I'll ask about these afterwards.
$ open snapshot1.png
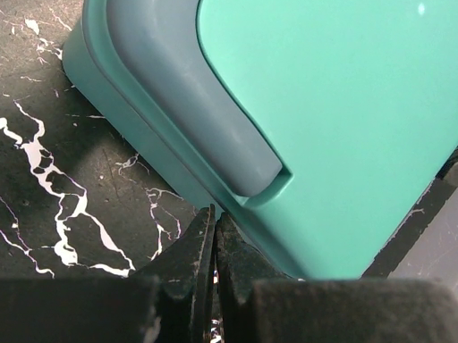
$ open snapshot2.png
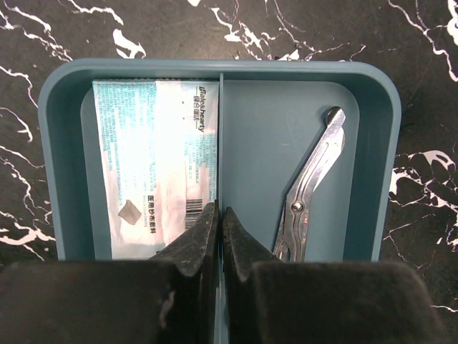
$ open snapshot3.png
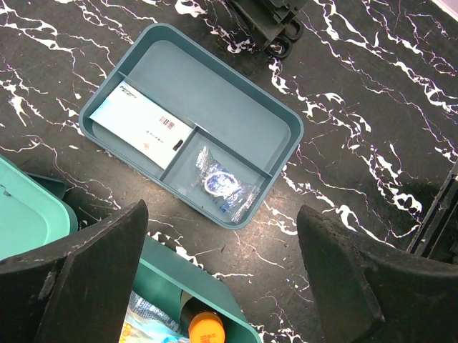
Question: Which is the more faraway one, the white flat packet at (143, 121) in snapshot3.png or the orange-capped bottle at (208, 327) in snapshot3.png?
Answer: the white flat packet

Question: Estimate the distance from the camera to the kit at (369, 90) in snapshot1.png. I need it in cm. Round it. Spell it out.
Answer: thirteen centimetres

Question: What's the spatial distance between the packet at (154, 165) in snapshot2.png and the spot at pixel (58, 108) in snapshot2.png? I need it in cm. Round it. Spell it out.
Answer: five centimetres

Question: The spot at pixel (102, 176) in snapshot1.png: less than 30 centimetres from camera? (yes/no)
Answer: yes

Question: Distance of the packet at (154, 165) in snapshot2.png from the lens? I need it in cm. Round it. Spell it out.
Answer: fourteen centimetres

